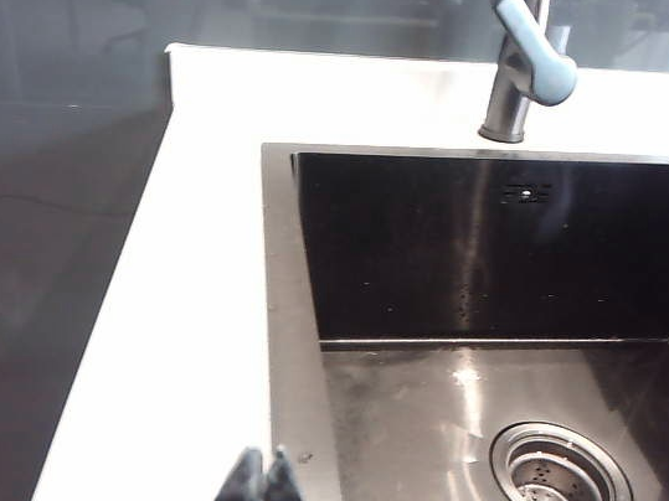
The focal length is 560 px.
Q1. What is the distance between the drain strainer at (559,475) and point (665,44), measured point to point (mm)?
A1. 481 mm

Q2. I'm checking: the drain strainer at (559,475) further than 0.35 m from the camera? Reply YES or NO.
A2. YES

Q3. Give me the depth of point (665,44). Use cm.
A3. 63.5 cm

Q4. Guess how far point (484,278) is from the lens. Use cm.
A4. 57.0 cm

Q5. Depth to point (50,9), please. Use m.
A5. 0.539 m

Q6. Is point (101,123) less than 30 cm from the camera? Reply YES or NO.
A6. NO

